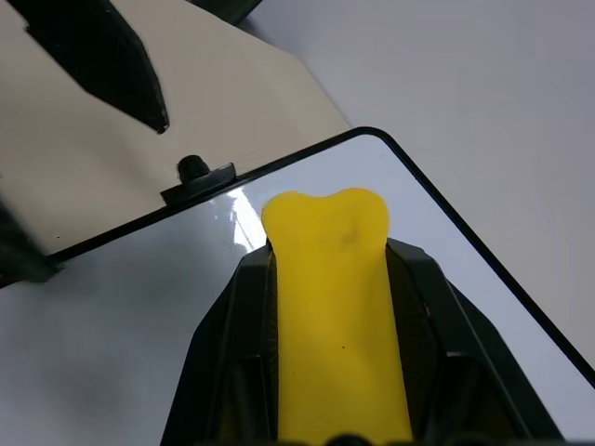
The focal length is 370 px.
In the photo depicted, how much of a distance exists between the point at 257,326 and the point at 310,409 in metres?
0.028

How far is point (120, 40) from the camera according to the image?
0.116 meters

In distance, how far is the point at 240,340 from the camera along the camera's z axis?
0.063 meters

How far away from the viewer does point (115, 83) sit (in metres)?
0.125

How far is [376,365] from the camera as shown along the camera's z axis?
0.081 m

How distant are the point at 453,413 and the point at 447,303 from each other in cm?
1.9

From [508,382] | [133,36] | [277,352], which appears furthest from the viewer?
[133,36]

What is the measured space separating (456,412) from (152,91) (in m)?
0.128

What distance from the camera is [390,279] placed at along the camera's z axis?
0.092 metres

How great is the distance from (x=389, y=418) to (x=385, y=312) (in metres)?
0.023

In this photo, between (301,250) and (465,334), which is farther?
(301,250)

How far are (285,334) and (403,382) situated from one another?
0.028m

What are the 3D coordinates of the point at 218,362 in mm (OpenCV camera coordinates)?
(-13, 24, 62)

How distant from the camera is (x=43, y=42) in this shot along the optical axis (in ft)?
0.383

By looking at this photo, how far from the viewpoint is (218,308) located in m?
0.075

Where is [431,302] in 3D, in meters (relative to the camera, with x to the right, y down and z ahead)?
(0.026, 0.015, 0.068)

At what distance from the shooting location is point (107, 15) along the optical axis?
11.1 centimetres

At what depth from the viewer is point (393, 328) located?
3.36 inches

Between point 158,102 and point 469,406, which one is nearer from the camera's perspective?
point 469,406

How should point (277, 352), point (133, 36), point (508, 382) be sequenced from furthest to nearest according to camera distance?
1. point (133, 36)
2. point (277, 352)
3. point (508, 382)

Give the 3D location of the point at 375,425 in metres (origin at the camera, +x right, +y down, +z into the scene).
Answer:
(0.017, 0.042, 0.076)
